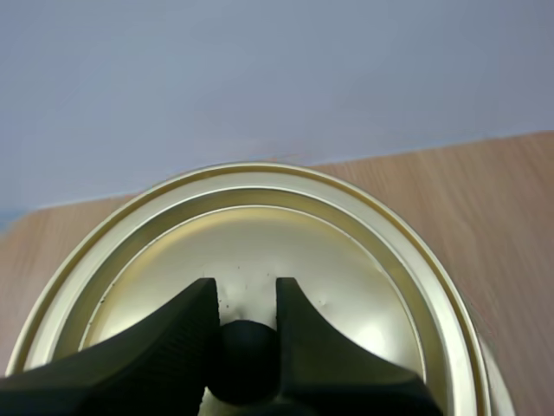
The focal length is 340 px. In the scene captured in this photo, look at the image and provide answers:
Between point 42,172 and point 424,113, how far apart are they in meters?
0.325

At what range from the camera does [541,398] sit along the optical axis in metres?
0.195

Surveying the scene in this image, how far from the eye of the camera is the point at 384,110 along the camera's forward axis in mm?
253

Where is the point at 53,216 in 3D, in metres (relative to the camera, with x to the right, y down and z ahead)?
(-0.234, 0.009, 0.340)

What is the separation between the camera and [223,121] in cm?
25.3

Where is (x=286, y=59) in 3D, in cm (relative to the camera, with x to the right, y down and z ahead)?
(0.2, -9.2, 20.8)

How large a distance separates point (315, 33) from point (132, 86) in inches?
4.79

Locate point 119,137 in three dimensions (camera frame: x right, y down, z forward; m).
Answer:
(-0.127, -0.054, 0.261)

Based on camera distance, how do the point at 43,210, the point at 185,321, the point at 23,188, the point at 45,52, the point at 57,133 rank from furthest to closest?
the point at 43,210, the point at 23,188, the point at 57,133, the point at 45,52, the point at 185,321

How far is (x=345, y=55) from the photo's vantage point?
20.9 cm

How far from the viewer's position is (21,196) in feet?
1.058

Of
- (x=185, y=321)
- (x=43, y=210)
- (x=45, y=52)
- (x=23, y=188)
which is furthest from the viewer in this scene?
(x=43, y=210)

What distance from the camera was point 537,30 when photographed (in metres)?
0.203

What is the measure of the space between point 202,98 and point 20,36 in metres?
0.103

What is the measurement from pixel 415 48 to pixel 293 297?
18.2 centimetres

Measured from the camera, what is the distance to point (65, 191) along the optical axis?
32.1 cm

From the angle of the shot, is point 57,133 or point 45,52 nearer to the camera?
point 45,52

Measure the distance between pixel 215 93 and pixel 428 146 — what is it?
0.188 meters

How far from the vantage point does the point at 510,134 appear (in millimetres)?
287

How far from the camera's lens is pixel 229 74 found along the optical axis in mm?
216

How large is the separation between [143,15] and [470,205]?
25.8 cm

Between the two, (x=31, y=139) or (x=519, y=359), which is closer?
(x=519, y=359)

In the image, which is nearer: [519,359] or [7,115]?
[519,359]
